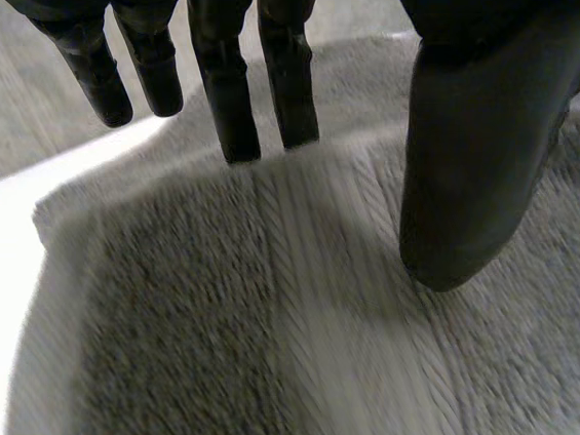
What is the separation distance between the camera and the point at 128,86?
0.646 metres

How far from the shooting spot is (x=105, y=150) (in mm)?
561

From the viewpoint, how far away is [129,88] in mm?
647

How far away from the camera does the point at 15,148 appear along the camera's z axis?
0.558 meters

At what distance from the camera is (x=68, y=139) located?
60.1 cm

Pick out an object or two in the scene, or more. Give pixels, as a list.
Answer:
- towel [266, 340]

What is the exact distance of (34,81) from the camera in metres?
0.557

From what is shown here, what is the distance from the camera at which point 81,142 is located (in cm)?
61.4

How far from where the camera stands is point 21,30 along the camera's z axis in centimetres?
53.6
